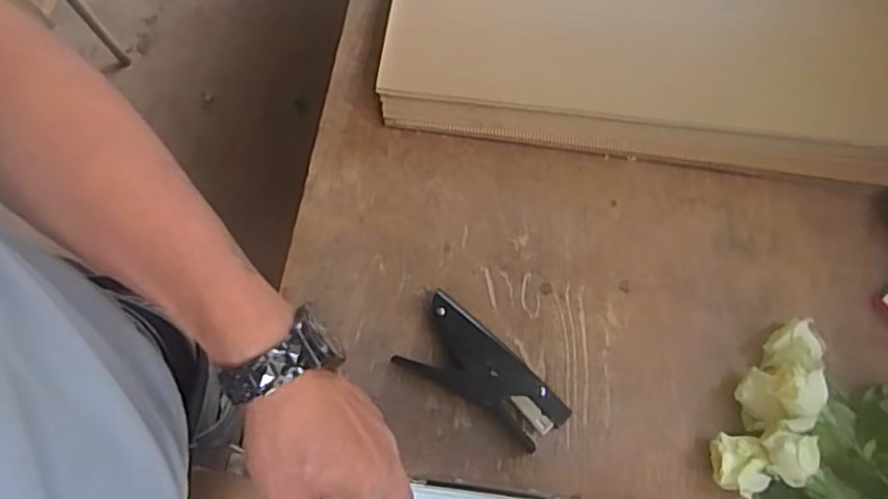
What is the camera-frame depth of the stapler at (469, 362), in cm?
54.3
